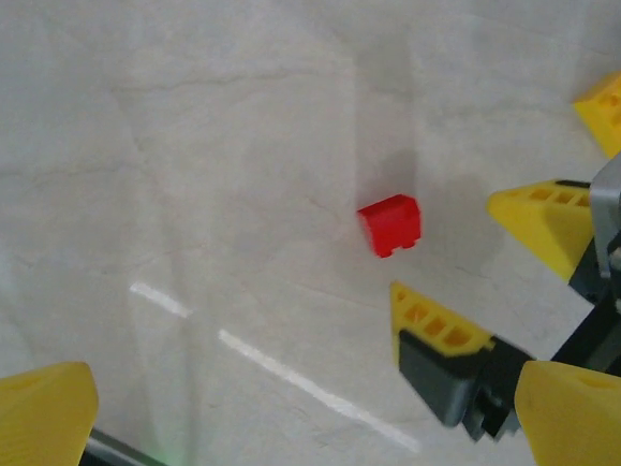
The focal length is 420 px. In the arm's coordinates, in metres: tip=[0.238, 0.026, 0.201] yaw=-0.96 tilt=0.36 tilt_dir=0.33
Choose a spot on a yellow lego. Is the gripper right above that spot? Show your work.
Yellow lego: pixel (615, 110)
Spot straight below the gripper: (274, 246)
Error right in the picture ≈ 0.210 m
Error up in the picture ≈ 0.085 m
Picture right, in the arm's axes = (cos(yaw), sin(yaw)) = (cos(-0.96), sin(-0.96)) = (0.574, -0.819)
Picture up, in the arm's axes = (-sin(yaw), cos(yaw)) = (0.819, 0.574)
Move = error right × picture right + error up × picture up = 0.210 × (0.574, -0.819) + 0.085 × (0.819, 0.574) = (0.190, -0.123) m
Goal = tip + move = (0.238, 0.026) + (0.190, -0.123) = (0.428, -0.097) m
Distance to move = √(0.190² + (-0.123)²) = 0.226 m
Lined up (within 0.02 m)? 0.226 ≥ 0.02, so no
